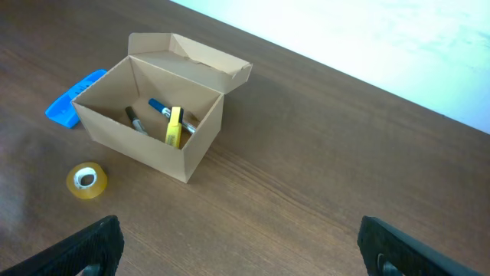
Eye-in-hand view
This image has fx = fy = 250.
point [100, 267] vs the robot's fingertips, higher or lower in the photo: lower
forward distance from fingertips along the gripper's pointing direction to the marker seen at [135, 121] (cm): 36.7
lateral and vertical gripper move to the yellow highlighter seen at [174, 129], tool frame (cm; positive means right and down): [-12.6, 10.2]
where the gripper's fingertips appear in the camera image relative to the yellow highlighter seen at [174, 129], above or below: below
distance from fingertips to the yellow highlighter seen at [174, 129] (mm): 379
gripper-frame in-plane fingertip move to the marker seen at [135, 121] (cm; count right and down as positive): [-20.7, 9.7]
